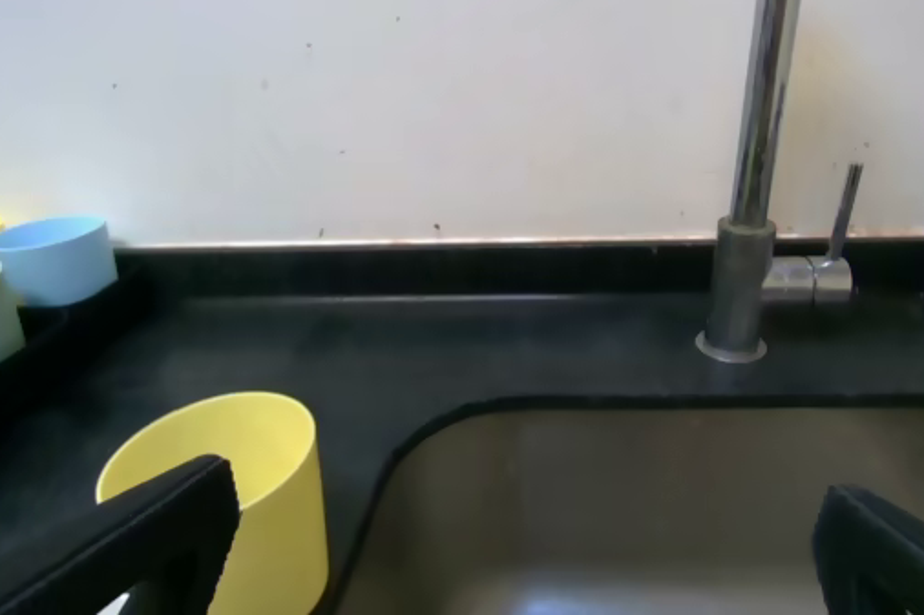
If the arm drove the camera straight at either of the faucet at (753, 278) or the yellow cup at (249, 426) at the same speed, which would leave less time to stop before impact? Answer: the yellow cup
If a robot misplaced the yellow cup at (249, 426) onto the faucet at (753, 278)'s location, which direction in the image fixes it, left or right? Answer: left
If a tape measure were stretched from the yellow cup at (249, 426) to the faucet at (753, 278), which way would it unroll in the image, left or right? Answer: right
